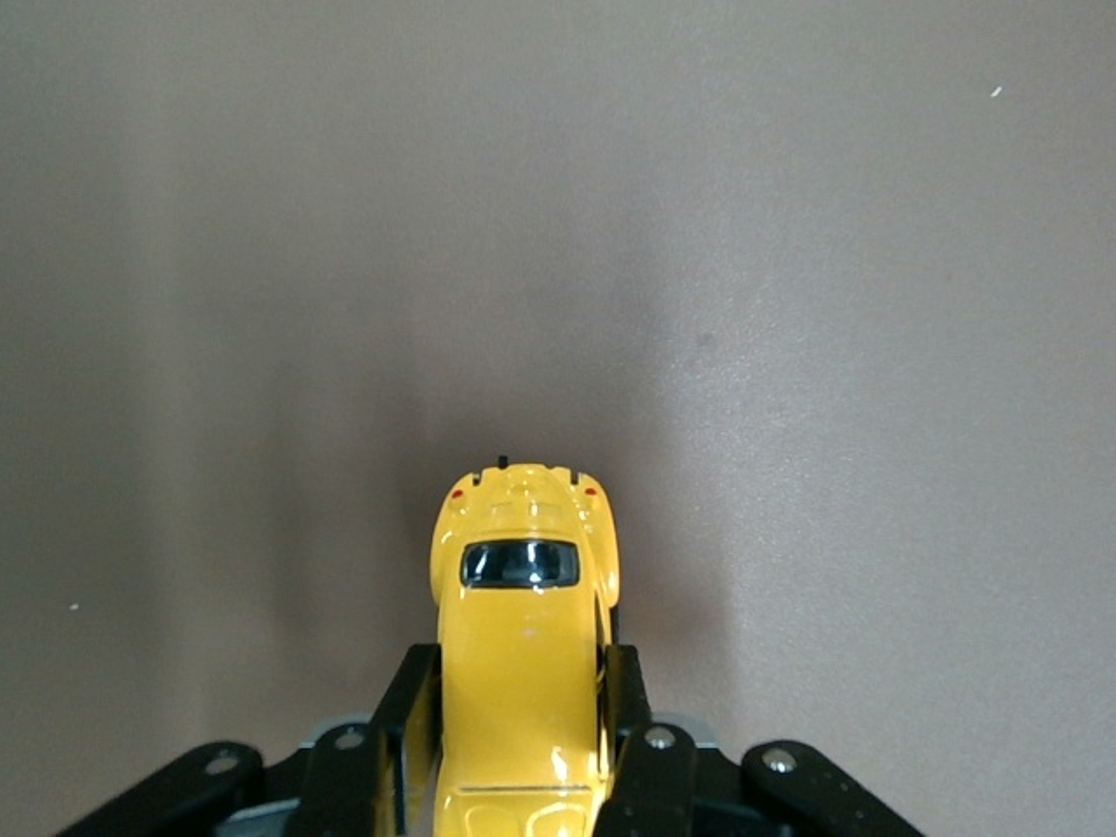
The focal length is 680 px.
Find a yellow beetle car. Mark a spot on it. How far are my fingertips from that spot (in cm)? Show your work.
Where the fingertips would meet: pixel (520, 681), depth ≈ 16.4 cm
Yellow beetle car: pixel (525, 558), depth ≈ 15.2 cm
Ahead = object depth - fingertip depth = 15.2 - 16.4 = -1.2 cm
Right of the fingertips ≈ 0.2 cm
Down from the fingertips ≈ -3.2 cm
Total distance = √(ahead² + right² + down²) = √((-1.2)² + 0.2² + (-3.2)²) = 3.4 cm
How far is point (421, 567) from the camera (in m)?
0.182
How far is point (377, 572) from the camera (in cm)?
18.2
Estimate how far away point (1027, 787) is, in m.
0.173
